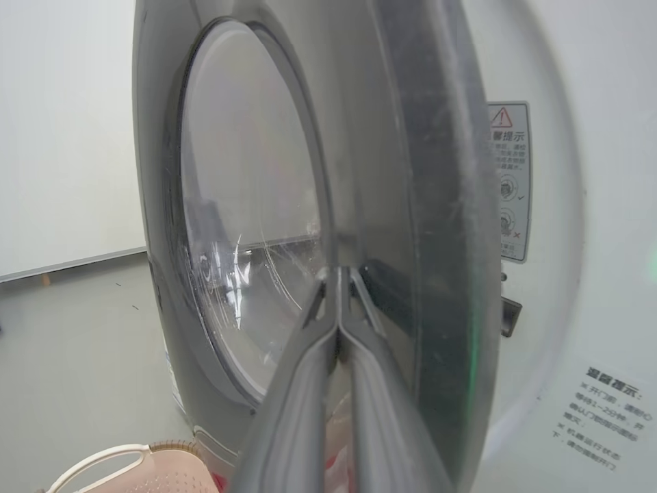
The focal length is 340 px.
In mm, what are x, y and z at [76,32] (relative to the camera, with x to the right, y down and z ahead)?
(-633, -537, 803)

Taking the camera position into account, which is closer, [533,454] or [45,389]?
[533,454]

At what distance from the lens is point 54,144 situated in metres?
0.838

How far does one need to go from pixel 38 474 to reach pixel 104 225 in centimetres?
69.6

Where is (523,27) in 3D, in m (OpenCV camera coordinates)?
(0.070, -0.078, 0.118)

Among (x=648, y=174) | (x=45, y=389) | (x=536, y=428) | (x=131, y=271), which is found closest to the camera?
(x=648, y=174)

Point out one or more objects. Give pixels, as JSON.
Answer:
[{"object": "washing machine door", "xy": [435, 205]}]

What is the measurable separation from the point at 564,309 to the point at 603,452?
60 millimetres

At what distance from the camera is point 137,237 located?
1073mm

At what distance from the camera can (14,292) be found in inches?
34.79

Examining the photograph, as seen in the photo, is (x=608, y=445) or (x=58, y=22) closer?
(x=608, y=445)

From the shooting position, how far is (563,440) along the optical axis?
0.140 meters

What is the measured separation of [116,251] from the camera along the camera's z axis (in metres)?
1.035

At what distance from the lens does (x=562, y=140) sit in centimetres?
12.0

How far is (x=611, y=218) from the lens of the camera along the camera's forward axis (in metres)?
0.116

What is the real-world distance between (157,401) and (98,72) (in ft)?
2.724

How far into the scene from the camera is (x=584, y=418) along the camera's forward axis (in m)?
0.134

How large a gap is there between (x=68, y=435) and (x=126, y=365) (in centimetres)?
17.4
